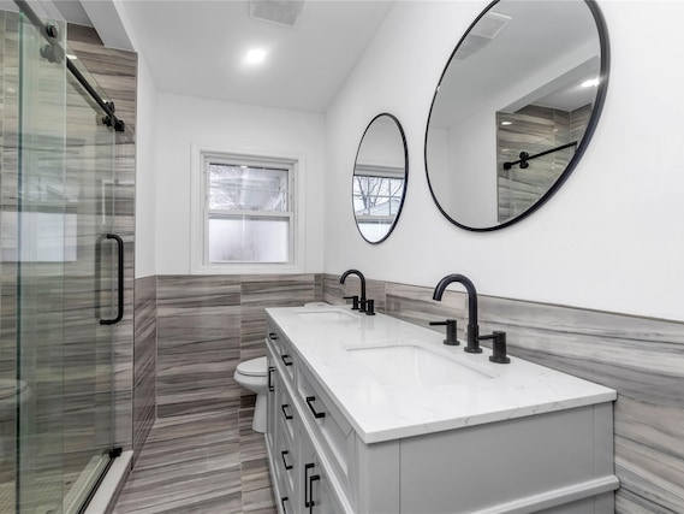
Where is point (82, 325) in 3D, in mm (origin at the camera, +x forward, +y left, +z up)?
(1572, 1223, -323)

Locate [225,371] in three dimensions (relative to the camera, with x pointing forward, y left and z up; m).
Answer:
(2.70, 0.94, -0.92)

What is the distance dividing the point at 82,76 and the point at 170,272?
1.47 m

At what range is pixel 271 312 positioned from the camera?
1885mm

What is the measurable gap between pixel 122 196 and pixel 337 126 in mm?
1609

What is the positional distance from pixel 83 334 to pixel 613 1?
2.26 m

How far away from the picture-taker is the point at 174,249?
262 centimetres

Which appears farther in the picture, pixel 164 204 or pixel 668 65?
pixel 164 204

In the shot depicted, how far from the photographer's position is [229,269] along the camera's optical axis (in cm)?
280

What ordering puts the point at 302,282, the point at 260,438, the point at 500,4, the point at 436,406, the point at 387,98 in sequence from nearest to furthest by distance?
the point at 436,406 → the point at 500,4 → the point at 387,98 → the point at 260,438 → the point at 302,282

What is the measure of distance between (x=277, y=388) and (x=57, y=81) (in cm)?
149

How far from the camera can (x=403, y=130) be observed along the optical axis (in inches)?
68.7

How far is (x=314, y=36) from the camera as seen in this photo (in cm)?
203

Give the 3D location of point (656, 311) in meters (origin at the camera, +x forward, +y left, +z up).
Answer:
(0.73, -0.67, -0.11)

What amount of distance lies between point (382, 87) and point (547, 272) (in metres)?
1.45

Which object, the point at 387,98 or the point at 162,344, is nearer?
the point at 387,98

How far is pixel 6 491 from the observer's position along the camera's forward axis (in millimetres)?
1266

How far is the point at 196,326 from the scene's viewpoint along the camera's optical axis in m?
2.64

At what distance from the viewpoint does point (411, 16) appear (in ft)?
5.41

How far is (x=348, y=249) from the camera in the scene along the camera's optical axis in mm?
2462

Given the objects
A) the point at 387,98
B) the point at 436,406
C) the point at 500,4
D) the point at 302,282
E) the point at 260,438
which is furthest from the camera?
the point at 302,282

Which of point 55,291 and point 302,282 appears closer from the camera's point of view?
point 55,291

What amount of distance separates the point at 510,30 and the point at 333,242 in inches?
73.2
